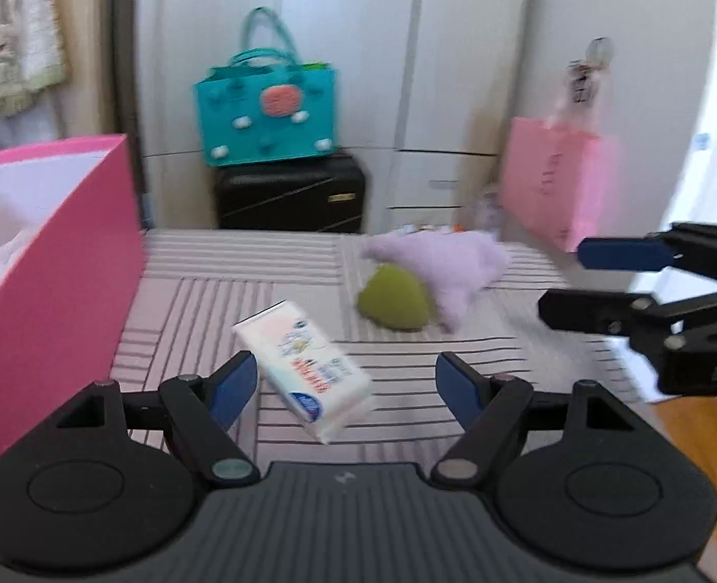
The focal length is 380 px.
In the depth comparison of the pink open-topped storage box at (52, 281) and the grey striped tablecloth at (196, 311), the closer one is the pink open-topped storage box.
Of the spot at (279, 251) and the olive-green egg-shaped sponge at (394, 299), the more distant from the viewpoint is the spot at (279, 251).
In this image, the spot at (421, 8) is behind the lilac plush toy at (447, 266) by roughly 50 cm.
Relative to the camera, the spot at (188, 157) sits at a depth of 89 cm.
Going straight from the spot at (492, 372) to the grey striped tablecloth at (196, 311) covers 21 cm.
